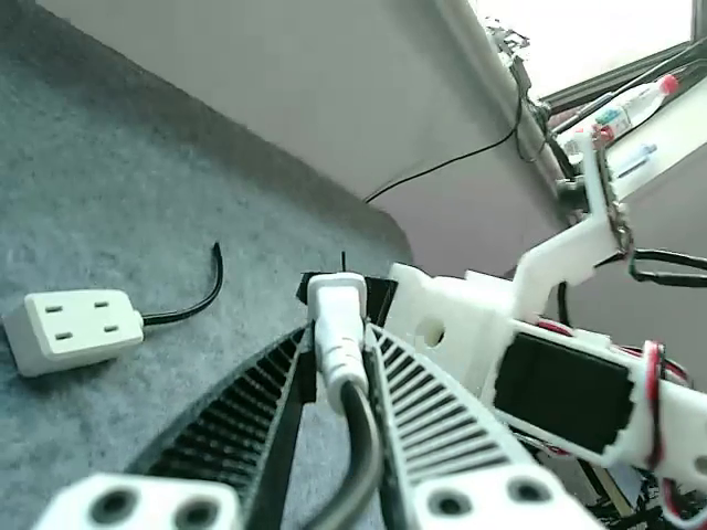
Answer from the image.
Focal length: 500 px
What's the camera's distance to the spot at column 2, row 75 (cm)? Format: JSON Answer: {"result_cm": 29.6}
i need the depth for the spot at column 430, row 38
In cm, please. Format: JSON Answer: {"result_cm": 56.7}
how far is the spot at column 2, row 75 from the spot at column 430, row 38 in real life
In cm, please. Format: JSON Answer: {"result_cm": 42.6}
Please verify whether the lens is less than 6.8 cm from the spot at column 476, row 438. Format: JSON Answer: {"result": false}
